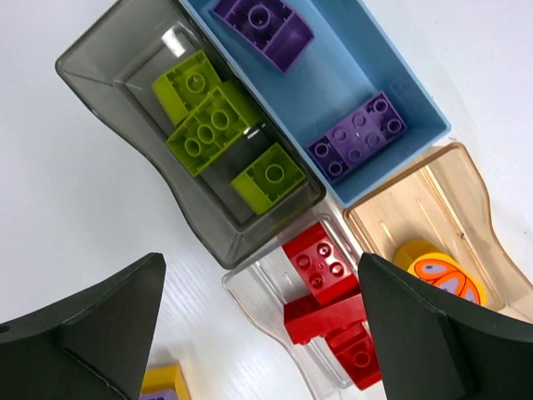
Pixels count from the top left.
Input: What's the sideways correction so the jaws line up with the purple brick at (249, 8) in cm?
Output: Left by 0.7 cm.
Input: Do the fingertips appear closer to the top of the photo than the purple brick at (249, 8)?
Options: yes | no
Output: no
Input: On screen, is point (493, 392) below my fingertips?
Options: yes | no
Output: yes
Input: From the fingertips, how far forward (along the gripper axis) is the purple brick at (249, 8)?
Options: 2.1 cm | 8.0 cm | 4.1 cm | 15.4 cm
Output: 15.4 cm
